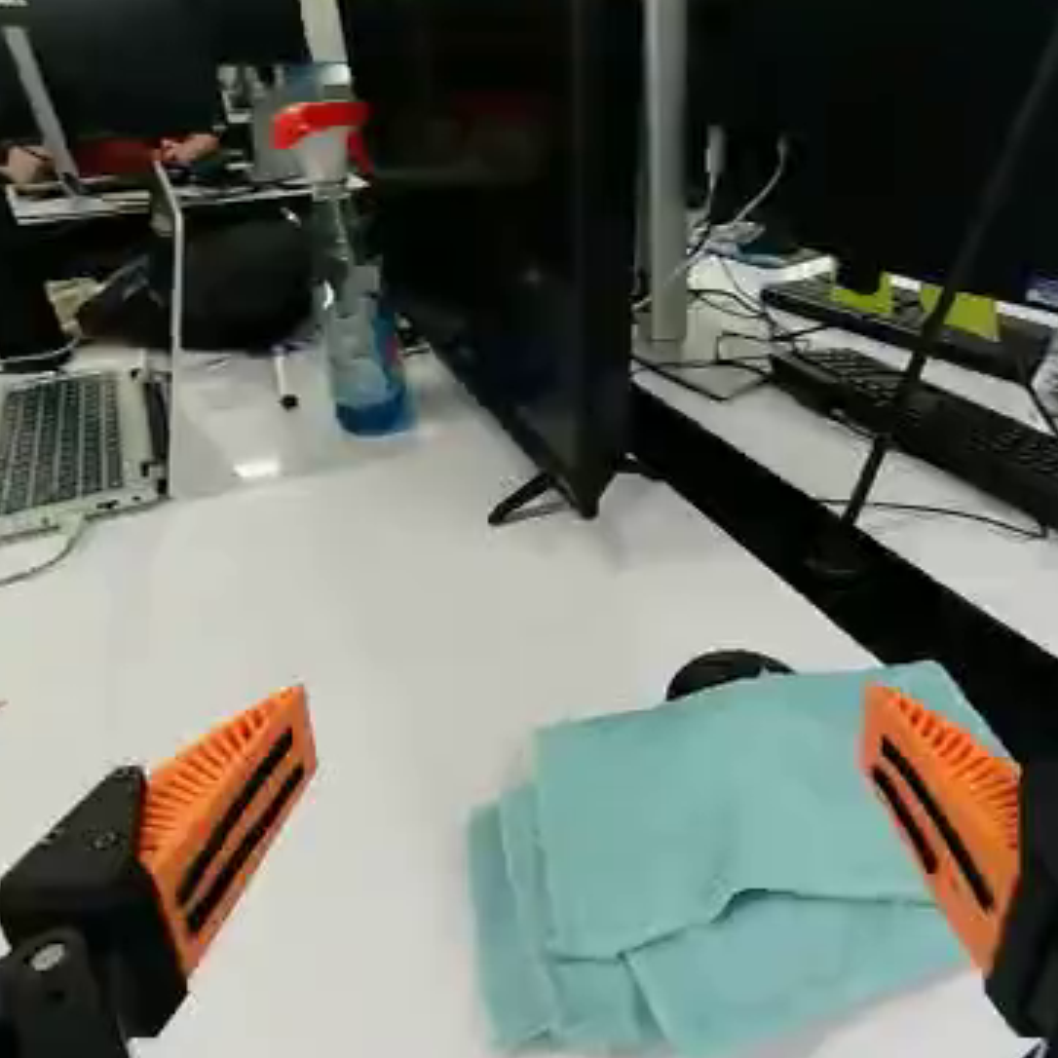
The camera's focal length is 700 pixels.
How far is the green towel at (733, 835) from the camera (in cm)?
31.9
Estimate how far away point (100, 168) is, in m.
1.72
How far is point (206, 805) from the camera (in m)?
0.13
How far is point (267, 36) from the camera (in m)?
3.04
